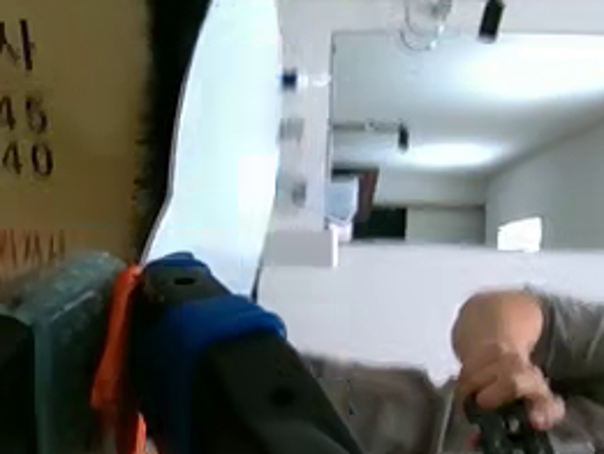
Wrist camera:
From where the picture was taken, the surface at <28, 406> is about 0.093 m away.
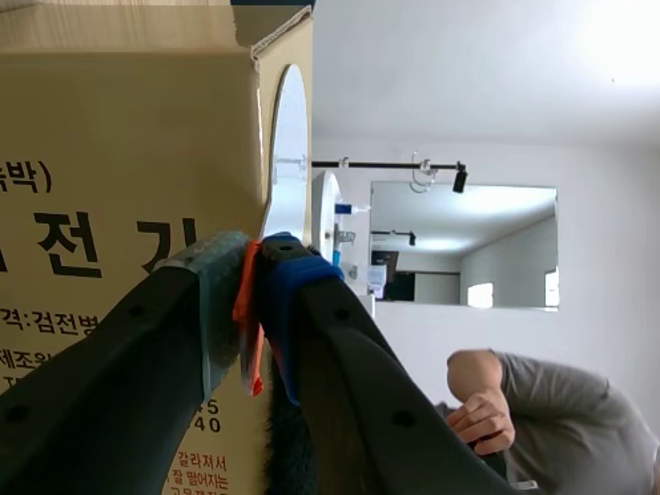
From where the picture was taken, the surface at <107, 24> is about 0.147 m away.
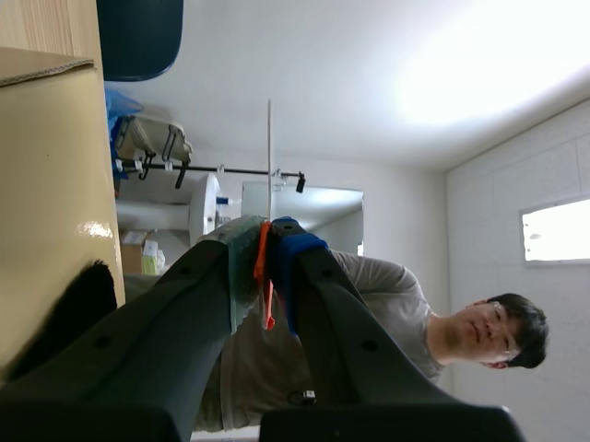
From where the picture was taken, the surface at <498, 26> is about 1.319 m away.
